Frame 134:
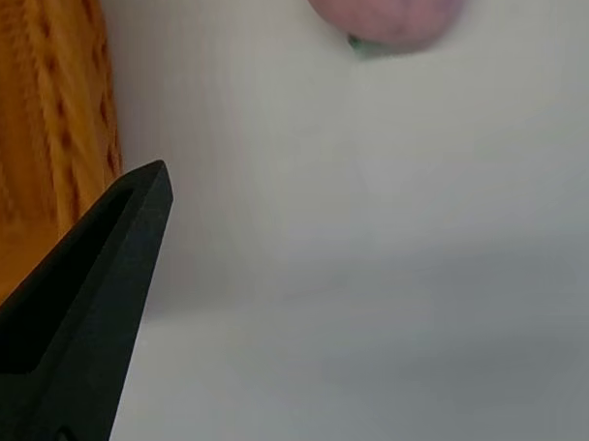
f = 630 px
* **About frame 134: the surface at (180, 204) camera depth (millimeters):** 297
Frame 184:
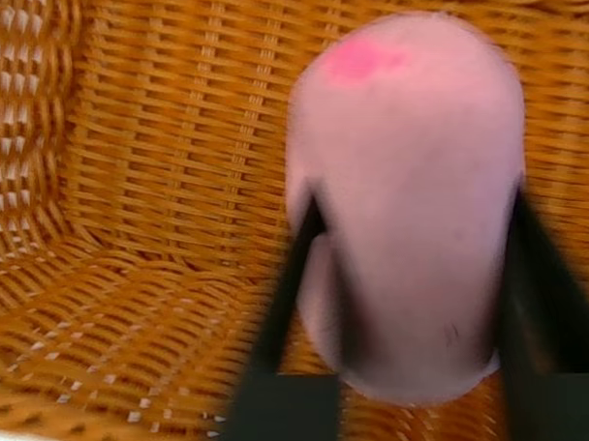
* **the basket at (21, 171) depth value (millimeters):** 249
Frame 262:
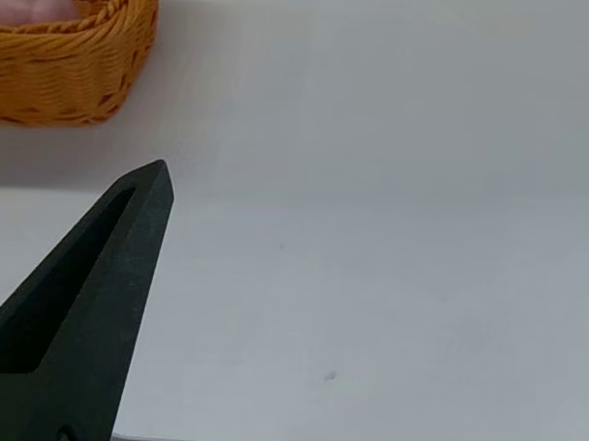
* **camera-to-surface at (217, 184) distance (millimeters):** 339
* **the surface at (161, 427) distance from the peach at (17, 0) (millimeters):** 273
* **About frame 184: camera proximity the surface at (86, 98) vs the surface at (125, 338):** surface at (125, 338)
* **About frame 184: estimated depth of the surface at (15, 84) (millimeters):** 241
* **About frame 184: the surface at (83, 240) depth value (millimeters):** 260
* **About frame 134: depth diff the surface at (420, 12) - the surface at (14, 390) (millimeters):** 164
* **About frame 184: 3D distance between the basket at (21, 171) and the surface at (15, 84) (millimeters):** 33
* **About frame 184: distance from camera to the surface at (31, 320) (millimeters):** 213
